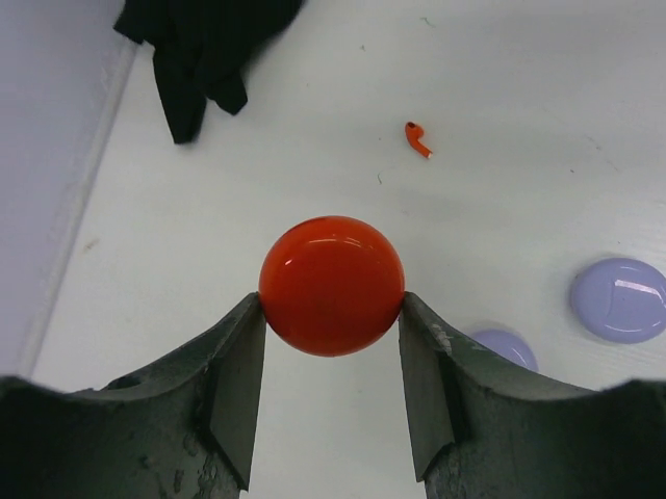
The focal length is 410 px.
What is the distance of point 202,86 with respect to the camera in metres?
0.39

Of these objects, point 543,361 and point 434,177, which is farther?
point 434,177

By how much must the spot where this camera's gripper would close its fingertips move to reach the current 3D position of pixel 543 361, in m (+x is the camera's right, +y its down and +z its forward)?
(0.131, 0.052, 0.105)

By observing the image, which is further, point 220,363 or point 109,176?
point 109,176

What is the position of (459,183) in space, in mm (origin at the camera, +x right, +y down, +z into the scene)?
(88, -48, 298)

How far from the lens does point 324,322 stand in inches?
5.09

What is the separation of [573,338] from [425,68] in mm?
229

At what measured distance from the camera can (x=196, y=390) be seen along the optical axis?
7.2 cm

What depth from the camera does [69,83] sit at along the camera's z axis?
1.560ft

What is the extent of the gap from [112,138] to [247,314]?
50.3 cm

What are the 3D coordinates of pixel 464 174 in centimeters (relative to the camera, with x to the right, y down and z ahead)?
(9.2, -5.5, 29.8)

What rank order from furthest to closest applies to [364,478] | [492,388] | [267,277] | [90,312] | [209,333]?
[90,312] > [364,478] > [267,277] > [209,333] > [492,388]

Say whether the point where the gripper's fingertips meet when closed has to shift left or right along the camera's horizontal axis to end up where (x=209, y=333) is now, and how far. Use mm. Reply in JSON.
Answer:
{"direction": "left", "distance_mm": 31}

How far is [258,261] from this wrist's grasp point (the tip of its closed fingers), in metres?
0.24

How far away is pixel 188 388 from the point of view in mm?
71

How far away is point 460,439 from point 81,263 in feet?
1.82

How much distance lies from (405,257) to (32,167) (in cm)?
44.7

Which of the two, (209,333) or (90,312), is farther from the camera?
(90,312)

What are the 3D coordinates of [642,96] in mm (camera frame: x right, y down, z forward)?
(191, -96, 253)

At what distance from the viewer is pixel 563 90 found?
27.5cm

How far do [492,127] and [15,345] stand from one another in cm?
59.2

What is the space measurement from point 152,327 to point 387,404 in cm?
26.8

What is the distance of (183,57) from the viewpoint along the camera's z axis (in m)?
0.41

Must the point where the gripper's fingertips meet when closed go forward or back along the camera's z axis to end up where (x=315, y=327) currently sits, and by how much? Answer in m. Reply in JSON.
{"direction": "back", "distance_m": 0.019}

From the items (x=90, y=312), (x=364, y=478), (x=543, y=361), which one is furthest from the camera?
(x=90, y=312)

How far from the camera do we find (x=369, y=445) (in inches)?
11.69

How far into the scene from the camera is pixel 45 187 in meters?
0.48
